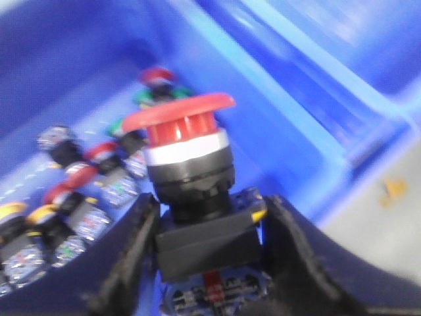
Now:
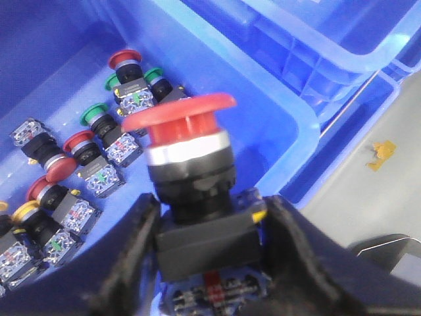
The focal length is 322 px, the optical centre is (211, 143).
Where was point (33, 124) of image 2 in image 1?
[59, 129]
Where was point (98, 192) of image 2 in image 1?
[113, 202]
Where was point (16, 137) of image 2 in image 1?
[41, 140]
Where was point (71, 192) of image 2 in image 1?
[87, 200]
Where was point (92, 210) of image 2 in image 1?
[105, 219]
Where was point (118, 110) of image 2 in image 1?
hidden
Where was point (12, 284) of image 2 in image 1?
[20, 286]
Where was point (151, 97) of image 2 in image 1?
hidden
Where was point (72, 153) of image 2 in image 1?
[93, 162]
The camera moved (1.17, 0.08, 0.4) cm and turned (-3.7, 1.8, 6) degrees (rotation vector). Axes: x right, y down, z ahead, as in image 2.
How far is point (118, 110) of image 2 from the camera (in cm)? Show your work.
Same point in image 1: hidden, so can't triangulate
Estimated depth: about 39.3 cm
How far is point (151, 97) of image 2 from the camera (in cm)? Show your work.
Same point in image 1: hidden, so can't triangulate
Estimated depth: about 35.6 cm
